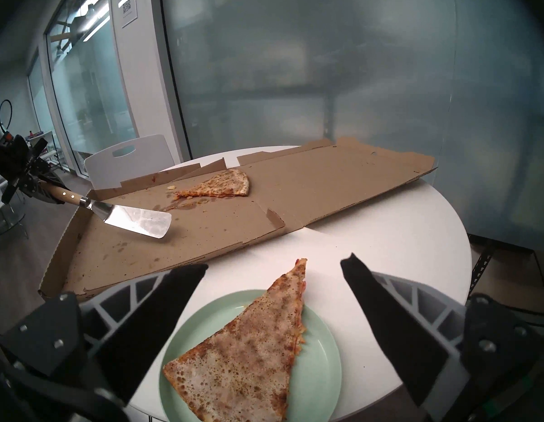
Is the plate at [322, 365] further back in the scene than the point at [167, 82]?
No.
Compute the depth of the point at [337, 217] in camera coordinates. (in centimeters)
44.5 cm.
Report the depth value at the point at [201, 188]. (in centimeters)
58.2 cm.
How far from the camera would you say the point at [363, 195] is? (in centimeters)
49.8 cm.
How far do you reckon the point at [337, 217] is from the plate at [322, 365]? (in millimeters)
290 mm.
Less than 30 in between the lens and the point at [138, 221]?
Yes.
